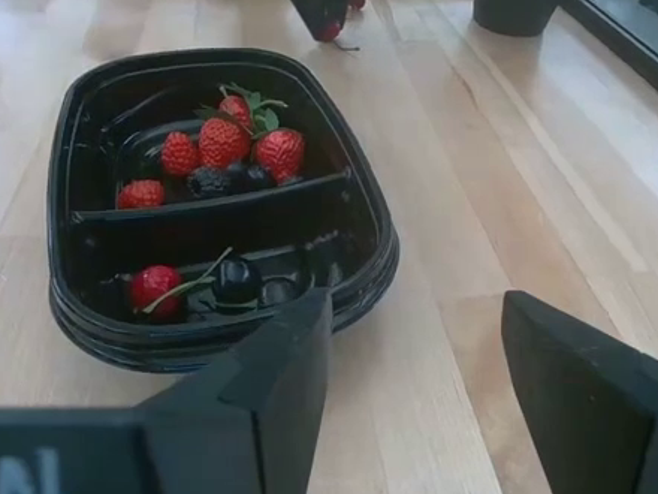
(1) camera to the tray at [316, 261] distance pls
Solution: ~27.2 cm
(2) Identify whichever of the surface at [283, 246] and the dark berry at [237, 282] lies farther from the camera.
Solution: the surface at [283, 246]
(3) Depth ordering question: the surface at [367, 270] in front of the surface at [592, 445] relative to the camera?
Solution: no
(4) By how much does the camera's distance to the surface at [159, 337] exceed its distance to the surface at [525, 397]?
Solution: ~9.9 cm
